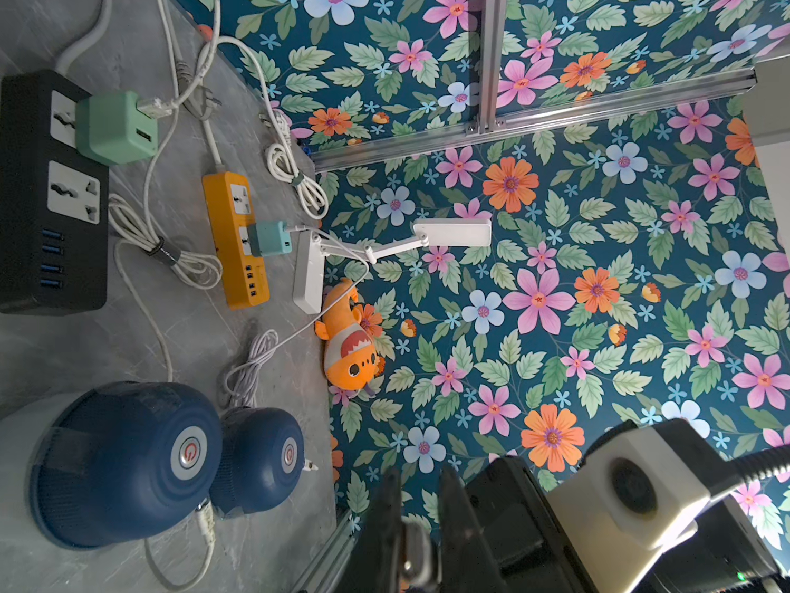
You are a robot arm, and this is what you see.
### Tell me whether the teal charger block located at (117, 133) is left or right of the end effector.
left

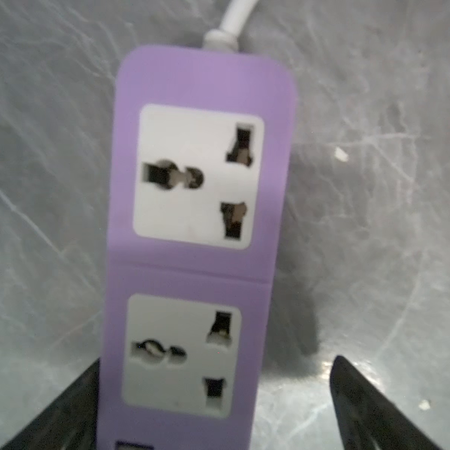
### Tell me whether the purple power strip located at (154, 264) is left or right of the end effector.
left

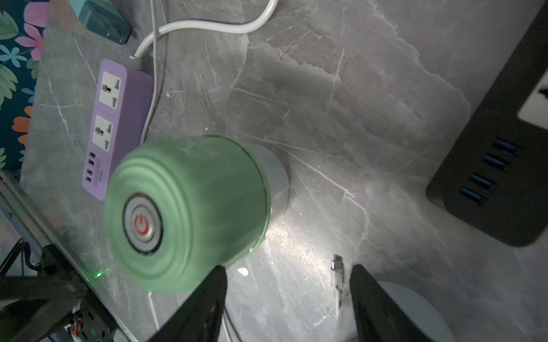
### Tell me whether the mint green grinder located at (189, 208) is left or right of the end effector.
left

